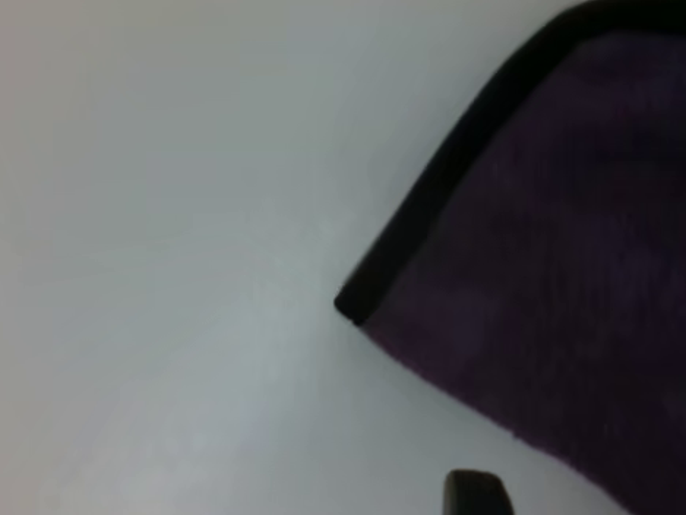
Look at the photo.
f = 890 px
Input: Tell me the distance between the point at [590, 73] and the point at [51, 422]. In millimetres, please. Roughly is fine. Reply in plain English.
Output: Approximately 163 mm.
Input: distance from the point at [201, 182] to the point at [672, 445]? In millimetres, please. Roughly is fine. Reply in plain English.
Output: Looks like 135 mm.
Input: The point at [471, 388] — depth? In millimetres, please. Roughly is fine. Reply in plain English.
Output: About 226 mm.
